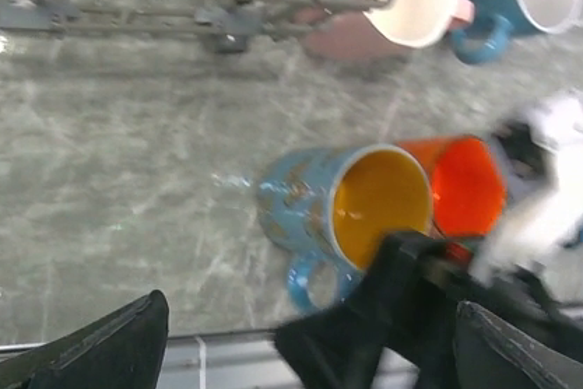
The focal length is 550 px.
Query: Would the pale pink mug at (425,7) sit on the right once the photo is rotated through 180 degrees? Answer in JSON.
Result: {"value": "no"}
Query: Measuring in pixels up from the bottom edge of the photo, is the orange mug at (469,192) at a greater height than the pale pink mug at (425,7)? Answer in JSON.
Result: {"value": "no"}
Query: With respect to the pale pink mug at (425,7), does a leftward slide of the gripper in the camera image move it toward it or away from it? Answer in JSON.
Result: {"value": "away from it"}
